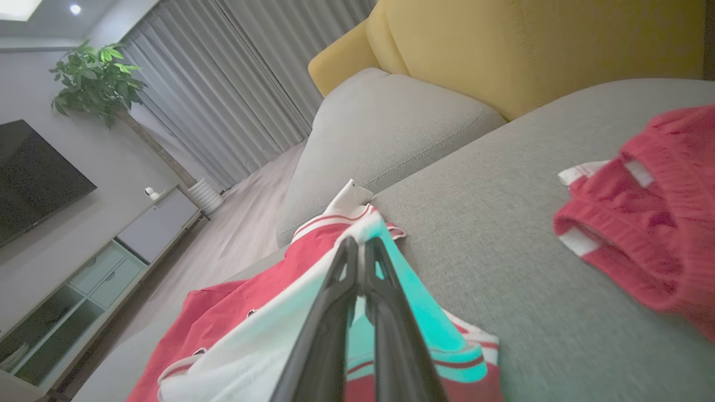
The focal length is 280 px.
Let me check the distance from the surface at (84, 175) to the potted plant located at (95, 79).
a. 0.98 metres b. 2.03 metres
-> a
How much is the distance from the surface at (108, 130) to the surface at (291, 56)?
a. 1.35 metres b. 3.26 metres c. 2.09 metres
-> c
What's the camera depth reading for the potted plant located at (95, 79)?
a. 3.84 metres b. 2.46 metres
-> b
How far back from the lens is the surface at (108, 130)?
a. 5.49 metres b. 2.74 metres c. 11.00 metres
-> b
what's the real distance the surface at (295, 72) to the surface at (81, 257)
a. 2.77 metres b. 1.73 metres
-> a
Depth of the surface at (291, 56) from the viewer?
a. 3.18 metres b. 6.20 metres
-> a
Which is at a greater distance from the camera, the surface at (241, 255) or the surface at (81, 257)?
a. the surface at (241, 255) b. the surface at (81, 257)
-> b
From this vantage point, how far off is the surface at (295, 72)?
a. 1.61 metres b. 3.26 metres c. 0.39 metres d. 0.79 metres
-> b
